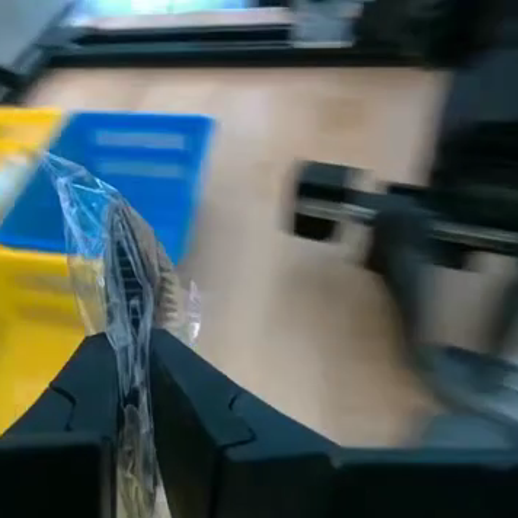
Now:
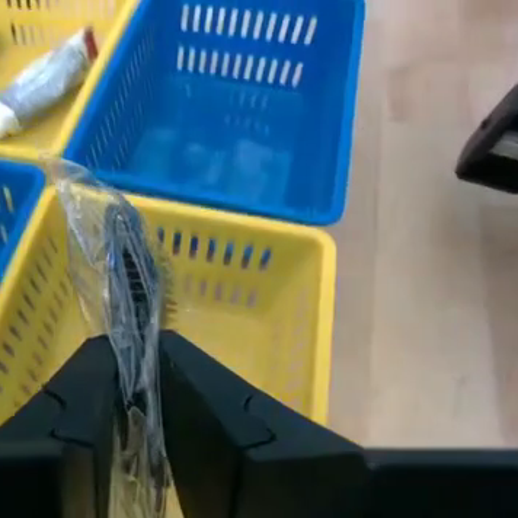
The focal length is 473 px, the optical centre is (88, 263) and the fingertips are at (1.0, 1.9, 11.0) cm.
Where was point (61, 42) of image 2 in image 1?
[13, 160]
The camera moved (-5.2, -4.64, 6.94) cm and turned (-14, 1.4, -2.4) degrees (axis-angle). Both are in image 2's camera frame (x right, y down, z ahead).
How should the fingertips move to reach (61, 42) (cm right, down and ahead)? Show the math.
Match in image 1: (13, 160)
Lens distortion: small
Without the rotation = (13, 160) rotated by (14, -1.4, 2.4) degrees = (1, 25)
Parallax in x = 1 − 61 = -60 px
Pixels from centre = 1 − 88 = -87 px
Depth = (focal length × move right − pixels from centre × move ahead) ÷ parallax = (473 × (-5.2) − (-87) × 6.94) ÷ (-60) = (-2459.6 − (-603.78)) ÷ (-60) = -1855.82 ÷ (-60) = 30.9 cm
Right of the camera = (x − centre x) × depth ÷ focal length = (61 − 88) × 30.9 ÷ 473 = -1.8 cm
Down from the camera = (y − centre y) × depth ÷ focal length = (42 − 263) × 30.9 ÷ 473 = -14.4 cm
From the fingertips = (right, down, depth) − fingertips = (-1.8, -14.4, 30.9) − (1.0, 1.9, 11.0) = (-2.8, -16.3, 19.9) cm
Would closing now pinch that exact spot? no
